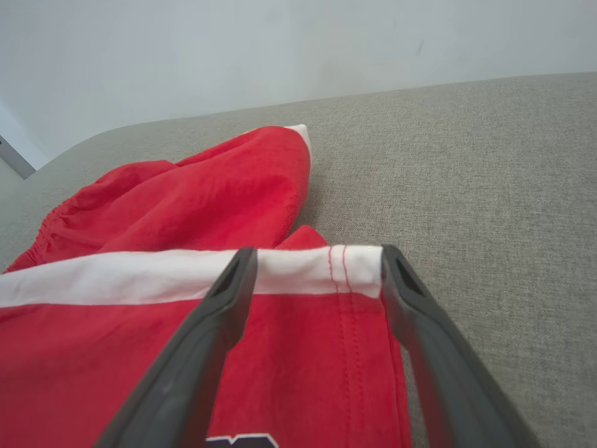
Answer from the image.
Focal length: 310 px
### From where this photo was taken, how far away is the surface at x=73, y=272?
15.5 centimetres

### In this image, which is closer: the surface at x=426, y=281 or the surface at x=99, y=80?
the surface at x=426, y=281

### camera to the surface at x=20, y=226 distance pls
32.2 centimetres

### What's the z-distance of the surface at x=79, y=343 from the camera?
14.3 centimetres

